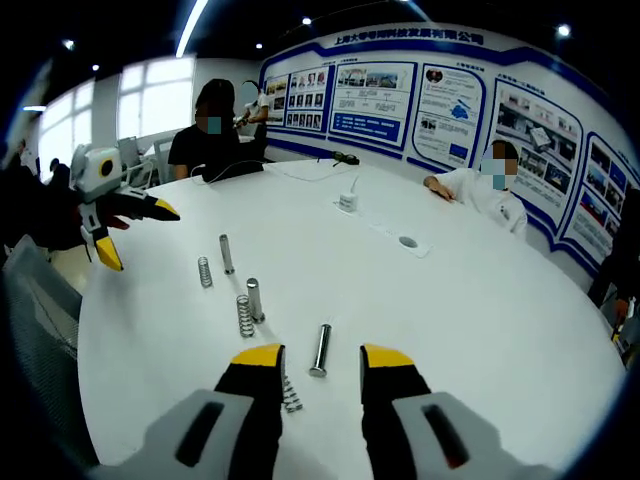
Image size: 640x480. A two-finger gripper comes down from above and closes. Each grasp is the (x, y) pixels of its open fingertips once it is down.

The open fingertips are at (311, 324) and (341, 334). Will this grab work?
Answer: Yes

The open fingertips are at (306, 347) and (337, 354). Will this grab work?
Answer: Yes

